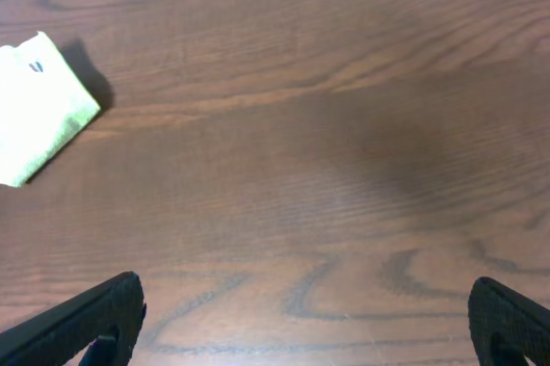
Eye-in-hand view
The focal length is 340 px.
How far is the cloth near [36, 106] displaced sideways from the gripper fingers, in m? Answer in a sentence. Centering the tool tip on the cloth near [36, 106] calls for a sideways translation of 0.294 meters to the left.
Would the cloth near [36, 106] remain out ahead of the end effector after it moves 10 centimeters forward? yes
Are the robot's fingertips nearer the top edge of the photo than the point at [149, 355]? Yes.
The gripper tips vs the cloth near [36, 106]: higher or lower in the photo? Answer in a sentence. The gripper tips are lower in the photo.
